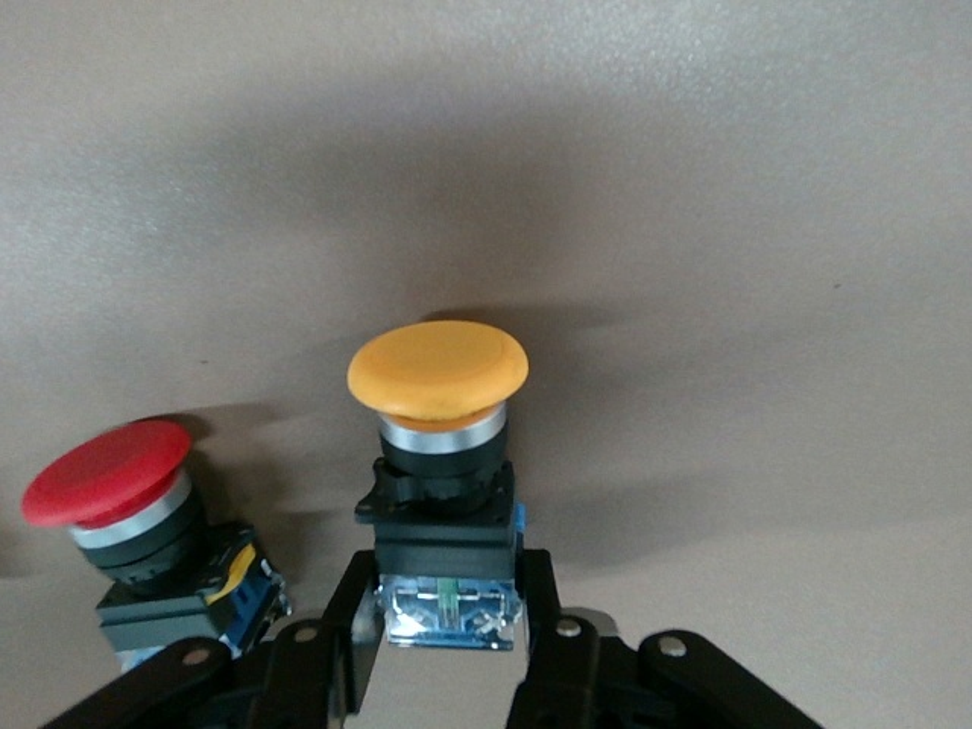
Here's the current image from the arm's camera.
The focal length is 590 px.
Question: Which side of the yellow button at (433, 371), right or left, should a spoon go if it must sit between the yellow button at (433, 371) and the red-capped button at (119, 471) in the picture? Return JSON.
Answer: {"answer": "left"}

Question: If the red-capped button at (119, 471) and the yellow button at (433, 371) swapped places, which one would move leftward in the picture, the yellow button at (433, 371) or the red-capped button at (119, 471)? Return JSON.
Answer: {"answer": "the yellow button"}

